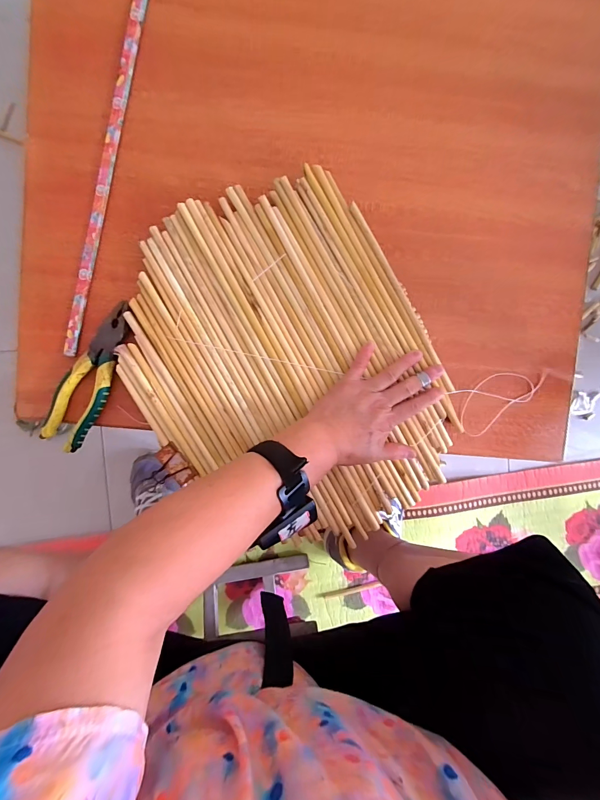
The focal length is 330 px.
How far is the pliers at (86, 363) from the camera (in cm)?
40.1
